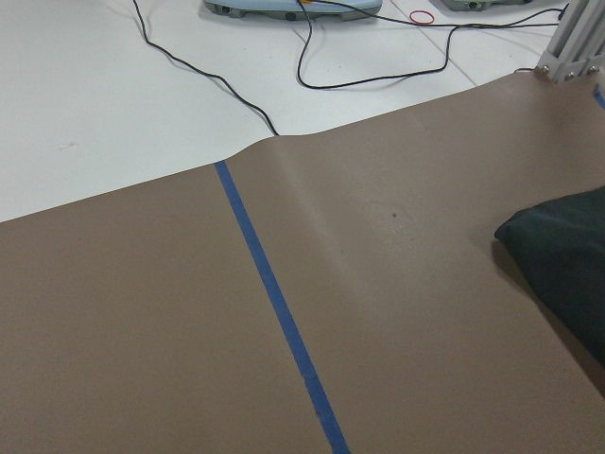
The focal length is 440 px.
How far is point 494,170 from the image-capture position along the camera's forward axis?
16.02 inches

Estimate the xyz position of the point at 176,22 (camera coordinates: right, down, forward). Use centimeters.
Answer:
(-20.9, -34.1, 72.3)

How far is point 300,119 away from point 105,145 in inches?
9.98

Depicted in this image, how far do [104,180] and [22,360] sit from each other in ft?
0.897

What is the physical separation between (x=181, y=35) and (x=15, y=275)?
504 mm

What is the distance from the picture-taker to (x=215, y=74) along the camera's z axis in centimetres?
64.8

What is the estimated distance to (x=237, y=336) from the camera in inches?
12.34

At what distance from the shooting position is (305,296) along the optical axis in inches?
13.05

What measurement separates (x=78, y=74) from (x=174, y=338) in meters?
0.506

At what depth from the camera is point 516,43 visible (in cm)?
70.6

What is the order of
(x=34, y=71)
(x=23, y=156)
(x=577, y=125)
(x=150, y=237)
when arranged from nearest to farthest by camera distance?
(x=150, y=237) → (x=577, y=125) → (x=23, y=156) → (x=34, y=71)

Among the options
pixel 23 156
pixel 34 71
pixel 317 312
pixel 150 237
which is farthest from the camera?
pixel 34 71

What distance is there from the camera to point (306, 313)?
32.4 centimetres

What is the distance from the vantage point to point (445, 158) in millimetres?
414

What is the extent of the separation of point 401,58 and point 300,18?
18.4cm

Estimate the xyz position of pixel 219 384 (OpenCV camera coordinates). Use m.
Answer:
(-0.056, 0.104, 0.295)

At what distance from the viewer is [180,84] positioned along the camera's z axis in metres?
0.632

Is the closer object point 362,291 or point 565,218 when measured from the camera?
point 362,291

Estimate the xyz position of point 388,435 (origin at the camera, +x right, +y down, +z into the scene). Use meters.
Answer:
(0.054, 0.130, 0.277)

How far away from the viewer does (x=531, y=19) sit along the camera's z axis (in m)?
0.745

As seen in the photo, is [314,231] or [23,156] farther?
[23,156]

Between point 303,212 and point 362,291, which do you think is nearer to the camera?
point 362,291

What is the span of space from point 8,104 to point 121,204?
0.365 m
